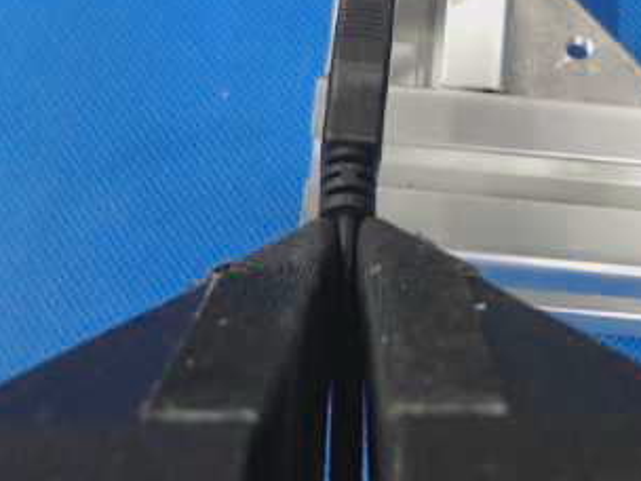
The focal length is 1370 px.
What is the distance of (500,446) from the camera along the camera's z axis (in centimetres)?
7.9

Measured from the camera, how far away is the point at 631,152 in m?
0.214

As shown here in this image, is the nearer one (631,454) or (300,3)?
(631,454)

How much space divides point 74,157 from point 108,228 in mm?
16

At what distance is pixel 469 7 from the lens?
0.224m

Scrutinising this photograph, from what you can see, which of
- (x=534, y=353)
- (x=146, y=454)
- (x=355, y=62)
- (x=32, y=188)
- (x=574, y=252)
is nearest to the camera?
(x=146, y=454)

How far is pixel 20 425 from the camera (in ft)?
0.267

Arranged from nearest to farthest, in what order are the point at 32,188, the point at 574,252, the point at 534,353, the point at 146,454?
1. the point at 146,454
2. the point at 534,353
3. the point at 574,252
4. the point at 32,188

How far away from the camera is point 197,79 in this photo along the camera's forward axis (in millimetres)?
252

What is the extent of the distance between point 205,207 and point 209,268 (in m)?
0.012

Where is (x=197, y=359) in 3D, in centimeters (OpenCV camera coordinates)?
(-0.9, 0.8, 9.7)

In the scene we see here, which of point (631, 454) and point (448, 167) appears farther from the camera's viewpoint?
point (448, 167)

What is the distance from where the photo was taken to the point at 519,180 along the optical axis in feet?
0.706

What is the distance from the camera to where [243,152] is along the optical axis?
0.807 feet

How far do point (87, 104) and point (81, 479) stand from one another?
181 millimetres

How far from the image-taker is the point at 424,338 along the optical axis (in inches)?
4.00

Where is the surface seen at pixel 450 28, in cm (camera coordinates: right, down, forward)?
(2.1, -3.5, 22.3)

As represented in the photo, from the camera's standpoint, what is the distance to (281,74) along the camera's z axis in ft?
0.828

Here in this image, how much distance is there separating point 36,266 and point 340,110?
92mm

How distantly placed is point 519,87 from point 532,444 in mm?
149

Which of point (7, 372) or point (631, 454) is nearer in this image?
point (631, 454)

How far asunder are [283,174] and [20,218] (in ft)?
0.153

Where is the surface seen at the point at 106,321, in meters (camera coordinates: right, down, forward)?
(-0.036, 0.014, 0.233)
